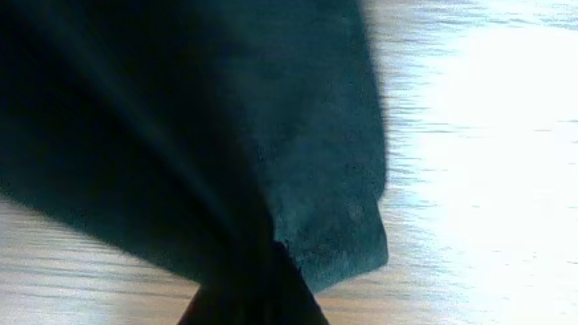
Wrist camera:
What horizontal-and-vertical displacement aligns the gripper with the dark garment located at column 112, row 57?
A) right by 0.029 meters and down by 0.051 meters B) left by 0.029 meters and up by 0.051 meters C) right by 0.029 meters and up by 0.051 meters D) left by 0.029 meters and down by 0.051 meters
Answer:
B) left by 0.029 meters and up by 0.051 meters
How far does the hand need to go straight ahead to be even with the dark garment located at column 112, row 57?
Answer:
0.016 meters
